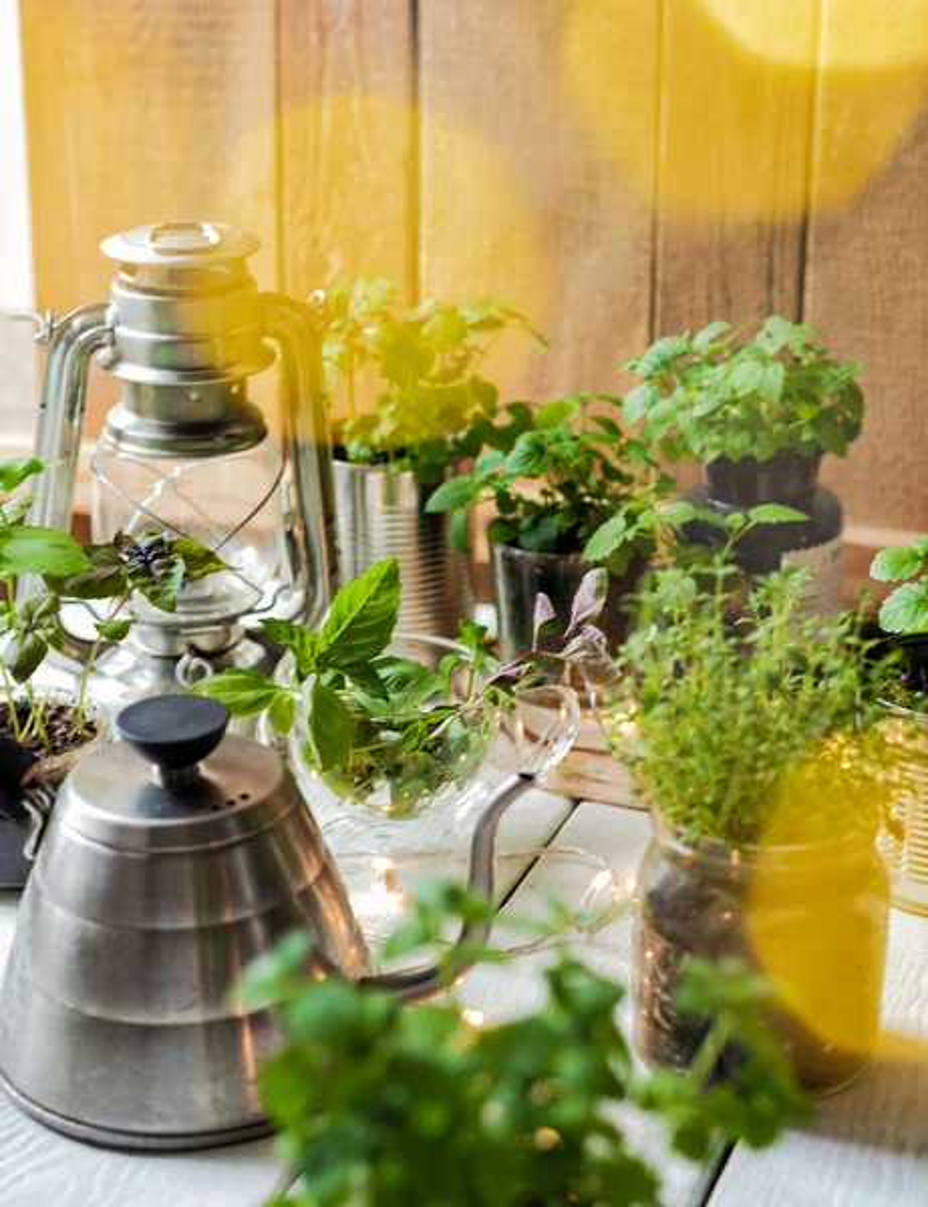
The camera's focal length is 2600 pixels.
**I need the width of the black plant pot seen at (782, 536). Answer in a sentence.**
The real width of the black plant pot seen at (782, 536) is roughly 0.3 ft.

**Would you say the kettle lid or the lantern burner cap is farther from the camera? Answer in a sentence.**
As for the kettle lid and the lantern burner cap, the farther away is the lantern burner cap.

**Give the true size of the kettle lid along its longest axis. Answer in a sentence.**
The estimate for the length of the kettle lid is 0.3 ft.

